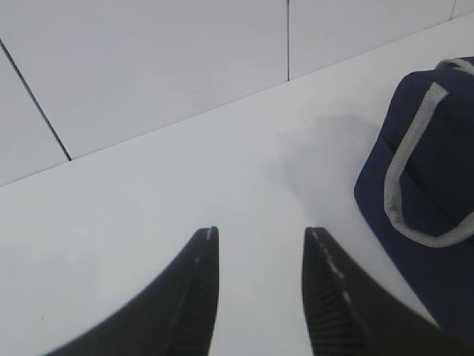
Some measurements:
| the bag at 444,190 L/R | right |
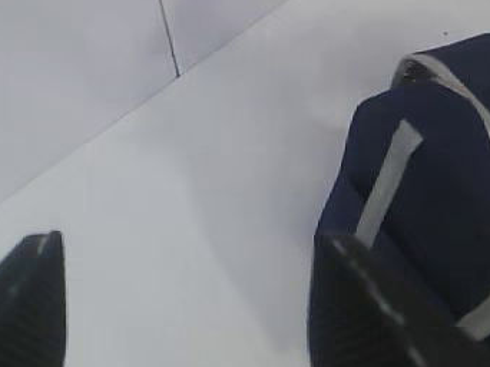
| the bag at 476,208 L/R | right |
